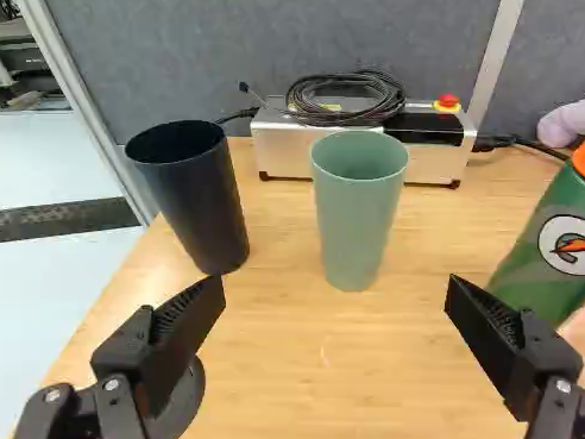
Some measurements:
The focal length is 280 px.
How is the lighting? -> The scene is brightly and fairly evenly lit.
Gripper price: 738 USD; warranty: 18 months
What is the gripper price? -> The gripper price is 738 USD.
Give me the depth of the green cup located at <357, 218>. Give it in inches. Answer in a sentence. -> I'd estimate 9.6 inches.
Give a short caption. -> Two cups before a robot gripper
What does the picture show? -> A robot gripper faces a wooden table with a dark cup, a pale green cup, a green bottle held at the right edge, and a metal box with coiled cable behind.
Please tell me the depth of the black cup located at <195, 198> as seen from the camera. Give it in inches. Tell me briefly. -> Roughly 11.2 inches.
